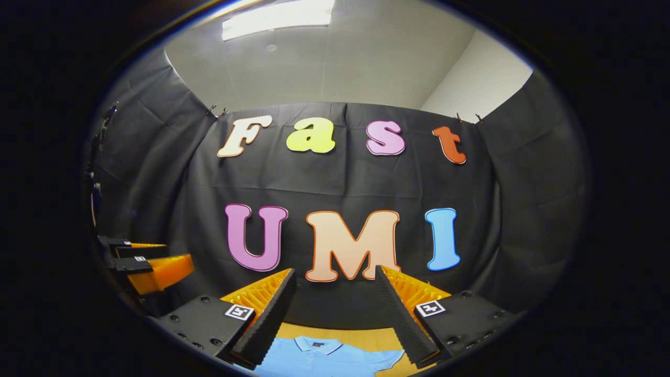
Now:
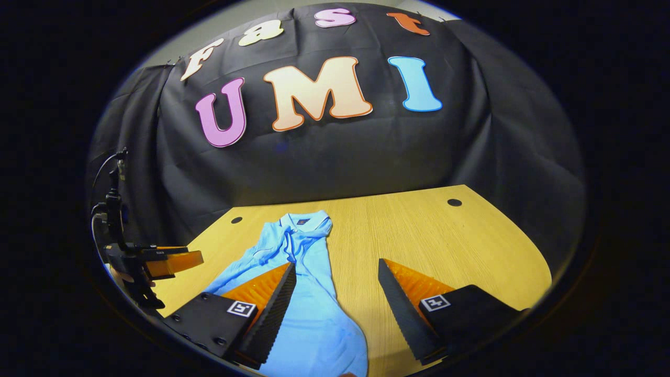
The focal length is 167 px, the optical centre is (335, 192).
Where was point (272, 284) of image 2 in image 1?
on the gripper
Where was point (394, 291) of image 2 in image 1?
on the gripper
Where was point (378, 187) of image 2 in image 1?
hidden
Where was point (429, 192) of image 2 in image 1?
hidden
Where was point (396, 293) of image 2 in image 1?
on the gripper
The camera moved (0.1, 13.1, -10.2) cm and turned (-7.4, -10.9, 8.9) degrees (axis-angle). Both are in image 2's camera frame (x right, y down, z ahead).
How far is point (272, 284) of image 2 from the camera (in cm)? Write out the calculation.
Same point in image 1: it moves with the camera, so can't triangulate
Depth ≈ 9.8 cm
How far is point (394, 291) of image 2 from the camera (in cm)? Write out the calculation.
Same point in image 1: it moves with the camera, so can't triangulate
Depth ≈ 9.3 cm
